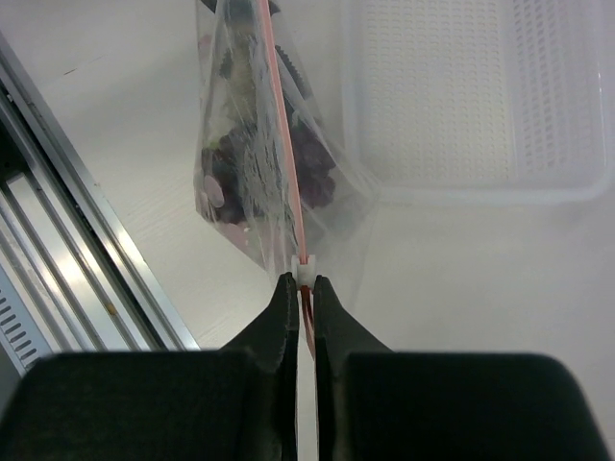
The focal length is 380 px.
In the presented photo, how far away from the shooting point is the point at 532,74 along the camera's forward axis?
1.429 ft

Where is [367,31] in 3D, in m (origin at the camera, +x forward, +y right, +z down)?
(0.462, 0.069, -0.252)

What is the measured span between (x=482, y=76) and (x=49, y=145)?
1.730ft

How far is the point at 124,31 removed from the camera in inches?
17.59

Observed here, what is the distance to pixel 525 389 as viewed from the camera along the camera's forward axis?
0.03 meters

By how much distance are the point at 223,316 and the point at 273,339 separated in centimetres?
35.7

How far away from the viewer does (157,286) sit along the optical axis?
16.58 inches

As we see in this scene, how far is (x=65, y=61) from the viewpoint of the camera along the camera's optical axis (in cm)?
43.8

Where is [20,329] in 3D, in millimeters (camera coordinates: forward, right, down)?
(404, -316, 104)

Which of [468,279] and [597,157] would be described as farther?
[468,279]

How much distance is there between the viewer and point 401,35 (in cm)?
46.6

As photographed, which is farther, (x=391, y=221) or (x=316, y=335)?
(x=391, y=221)

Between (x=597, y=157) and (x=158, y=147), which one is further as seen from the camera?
(x=158, y=147)

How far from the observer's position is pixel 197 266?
1.398ft

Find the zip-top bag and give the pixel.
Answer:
(239,143)

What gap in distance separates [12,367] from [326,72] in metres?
0.48

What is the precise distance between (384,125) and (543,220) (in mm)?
227

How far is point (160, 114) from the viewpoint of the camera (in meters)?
0.44
